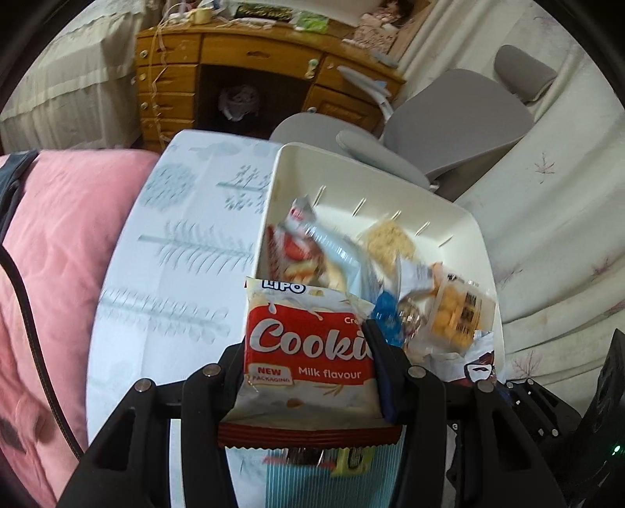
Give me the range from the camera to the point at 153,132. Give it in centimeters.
Approximately 90.8 centimeters.
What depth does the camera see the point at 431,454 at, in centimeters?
Approximately 4.1 centimeters.
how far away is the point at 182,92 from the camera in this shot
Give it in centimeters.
Approximately 74.9 centimeters.
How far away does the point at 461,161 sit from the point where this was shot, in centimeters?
Approximately 45.4 centimeters.
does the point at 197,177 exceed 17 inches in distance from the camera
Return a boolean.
False
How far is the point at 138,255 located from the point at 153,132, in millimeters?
Approximately 1144 millimeters.
